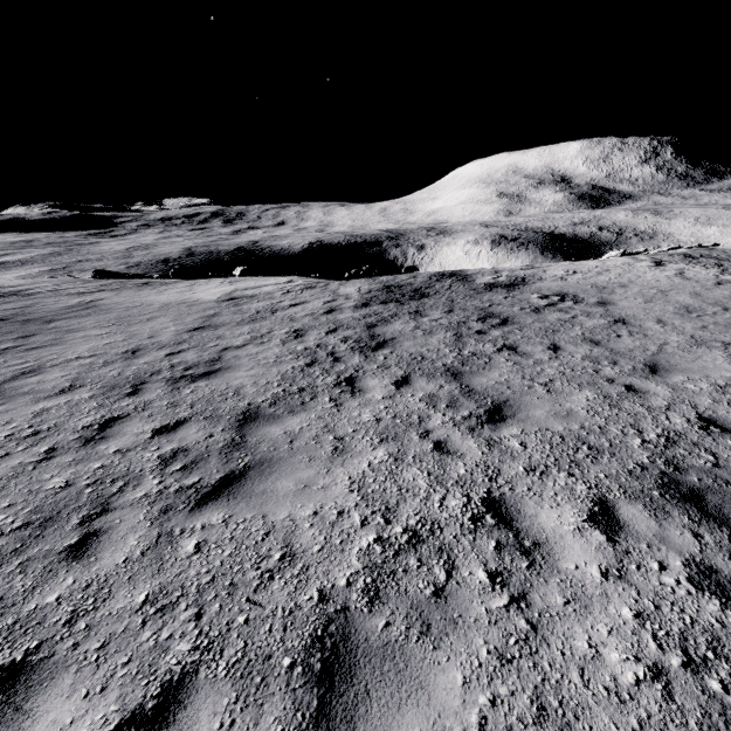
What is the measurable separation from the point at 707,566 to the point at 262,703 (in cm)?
371

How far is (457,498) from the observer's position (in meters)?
4.16

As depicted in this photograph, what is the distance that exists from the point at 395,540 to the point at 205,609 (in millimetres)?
1713

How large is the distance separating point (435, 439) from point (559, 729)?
3.38 meters

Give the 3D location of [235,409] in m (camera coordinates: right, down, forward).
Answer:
(-2.21, 0.76, 6.38)

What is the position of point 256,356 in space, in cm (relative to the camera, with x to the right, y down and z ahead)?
(-265, -22, 912)

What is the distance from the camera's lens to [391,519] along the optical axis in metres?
3.89

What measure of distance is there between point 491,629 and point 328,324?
9.60 m

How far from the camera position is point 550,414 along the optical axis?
5.96 meters

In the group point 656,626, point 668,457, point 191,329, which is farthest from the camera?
point 191,329

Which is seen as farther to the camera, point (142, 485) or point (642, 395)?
point (642, 395)

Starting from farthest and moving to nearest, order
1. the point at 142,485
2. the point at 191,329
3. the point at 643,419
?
the point at 191,329 > the point at 643,419 > the point at 142,485

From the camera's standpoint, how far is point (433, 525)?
12.4 feet

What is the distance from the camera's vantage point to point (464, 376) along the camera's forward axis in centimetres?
756

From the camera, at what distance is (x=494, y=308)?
12.6 m

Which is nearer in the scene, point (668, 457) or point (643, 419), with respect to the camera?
point (668, 457)

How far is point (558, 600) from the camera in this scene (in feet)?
9.74

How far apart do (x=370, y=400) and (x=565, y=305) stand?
920 cm

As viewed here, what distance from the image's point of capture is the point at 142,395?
694cm

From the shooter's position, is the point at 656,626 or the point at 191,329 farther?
the point at 191,329

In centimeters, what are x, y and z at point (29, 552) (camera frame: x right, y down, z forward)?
(-314, 175, 349)

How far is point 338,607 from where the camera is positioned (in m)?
2.95

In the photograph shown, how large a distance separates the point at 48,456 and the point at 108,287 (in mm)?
19073
